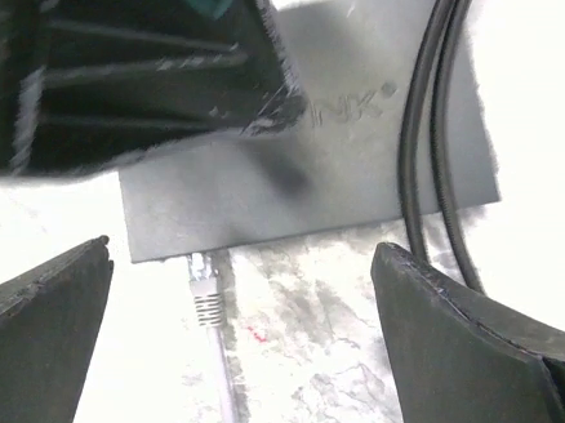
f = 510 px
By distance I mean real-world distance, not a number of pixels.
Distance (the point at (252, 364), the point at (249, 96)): 15.4 cm
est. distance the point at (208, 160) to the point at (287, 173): 3.5 cm
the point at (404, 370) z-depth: 12.3 cm
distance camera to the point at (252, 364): 24.1 cm
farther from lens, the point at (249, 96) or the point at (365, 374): the point at (365, 374)
